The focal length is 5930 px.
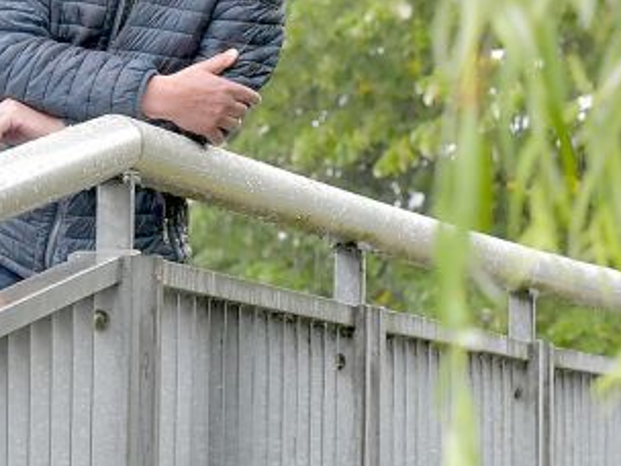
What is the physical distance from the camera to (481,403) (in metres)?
13.5

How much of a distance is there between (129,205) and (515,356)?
178 inches

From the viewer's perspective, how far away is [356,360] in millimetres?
11765

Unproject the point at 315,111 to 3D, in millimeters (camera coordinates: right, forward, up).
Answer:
(36, 41931, 859)

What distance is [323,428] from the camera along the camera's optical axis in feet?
37.4

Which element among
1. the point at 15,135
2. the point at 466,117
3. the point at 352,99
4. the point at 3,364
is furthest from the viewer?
the point at 352,99

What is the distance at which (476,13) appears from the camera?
194 inches

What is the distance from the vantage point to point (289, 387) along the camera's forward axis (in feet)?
36.2

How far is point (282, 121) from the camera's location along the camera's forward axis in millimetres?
41576

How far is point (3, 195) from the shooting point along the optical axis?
8427 mm

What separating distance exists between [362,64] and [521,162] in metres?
35.3

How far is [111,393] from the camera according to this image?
31.2 ft

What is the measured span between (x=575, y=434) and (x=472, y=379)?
1.69m

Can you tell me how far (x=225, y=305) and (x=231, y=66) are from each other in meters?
0.43

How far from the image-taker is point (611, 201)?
18.3 feet

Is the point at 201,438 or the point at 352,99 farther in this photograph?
the point at 352,99

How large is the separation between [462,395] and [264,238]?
36.4m

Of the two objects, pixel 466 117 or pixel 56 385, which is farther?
pixel 56 385

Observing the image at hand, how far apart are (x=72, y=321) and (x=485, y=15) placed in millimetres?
4358

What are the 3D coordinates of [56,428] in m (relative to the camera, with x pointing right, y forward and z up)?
(-0.39, 9.12, -0.30)

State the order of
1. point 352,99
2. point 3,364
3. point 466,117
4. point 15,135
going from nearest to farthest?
point 466,117 < point 3,364 < point 15,135 < point 352,99

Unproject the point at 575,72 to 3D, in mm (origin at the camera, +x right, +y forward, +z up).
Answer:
(247, 5537, 150)

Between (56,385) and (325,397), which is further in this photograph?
(325,397)
